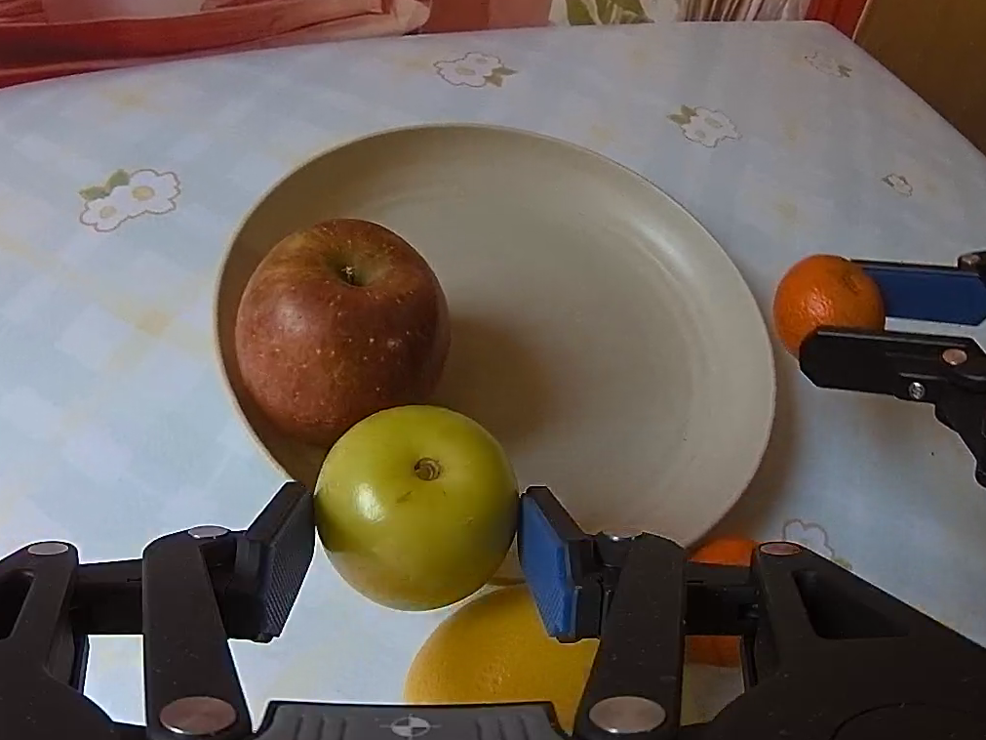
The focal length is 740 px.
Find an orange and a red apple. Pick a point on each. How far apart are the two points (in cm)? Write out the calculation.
Orange: pixel (827, 303), depth ≈ 19.0 cm
Red apple: pixel (341, 322), depth ≈ 18.5 cm
Gap in the image plane ≈ 14.0 cm
Depth gap = 19.0 − 18.5 = 0.5 cm
Distance = √(gap in the image plane² + depth gap²) = √(14.0² + 0.5²) = 14.0 cm
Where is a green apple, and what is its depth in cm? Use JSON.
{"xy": [417, 519], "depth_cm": 13.0}
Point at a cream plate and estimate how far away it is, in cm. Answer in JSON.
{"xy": [622, 293], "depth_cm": 26.2}
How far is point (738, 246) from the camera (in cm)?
30.0
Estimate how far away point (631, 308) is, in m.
0.258
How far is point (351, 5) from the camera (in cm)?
45.1
